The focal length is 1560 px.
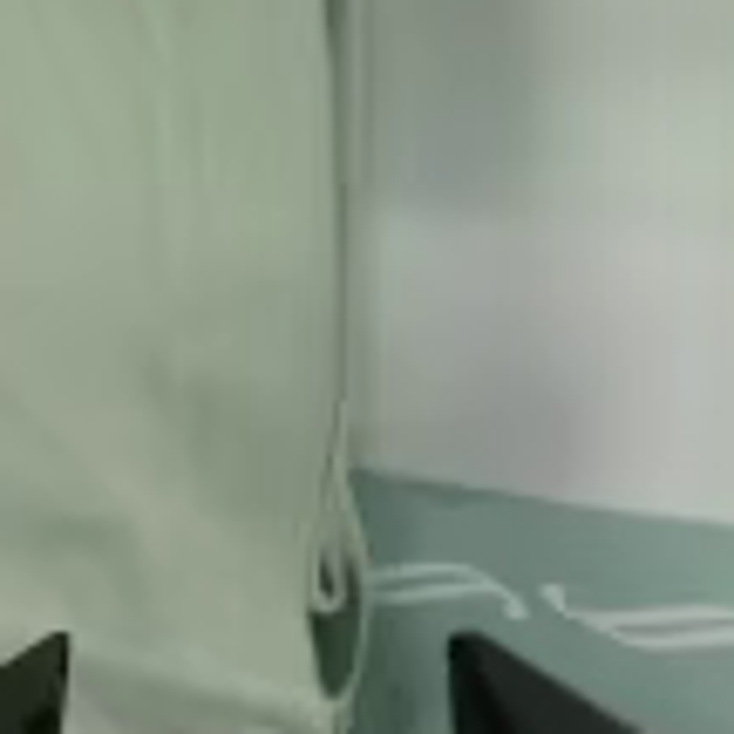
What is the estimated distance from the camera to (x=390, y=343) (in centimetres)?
21.1

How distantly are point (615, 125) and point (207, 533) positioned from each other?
0.09 m

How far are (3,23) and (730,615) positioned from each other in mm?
127

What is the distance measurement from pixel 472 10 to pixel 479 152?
0.061 ft

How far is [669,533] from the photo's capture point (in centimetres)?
21.6

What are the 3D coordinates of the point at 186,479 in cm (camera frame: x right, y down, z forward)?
(-2.7, 1.7, 23.3)

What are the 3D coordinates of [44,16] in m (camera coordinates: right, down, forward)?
(-0.041, -0.044, 0.195)

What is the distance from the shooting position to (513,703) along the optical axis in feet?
0.56

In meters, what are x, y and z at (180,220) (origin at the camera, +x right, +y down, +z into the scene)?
(-0.025, -0.020, 0.208)

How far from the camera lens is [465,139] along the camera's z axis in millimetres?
189

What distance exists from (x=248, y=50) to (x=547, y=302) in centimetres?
4.9

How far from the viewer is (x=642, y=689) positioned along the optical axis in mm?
235

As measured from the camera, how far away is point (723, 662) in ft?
0.74

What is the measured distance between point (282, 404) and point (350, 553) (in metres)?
0.03

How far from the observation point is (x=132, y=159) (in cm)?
20.5

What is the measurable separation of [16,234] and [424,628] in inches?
3.41

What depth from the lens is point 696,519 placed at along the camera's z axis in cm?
21.3

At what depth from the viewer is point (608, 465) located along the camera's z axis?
0.698 feet
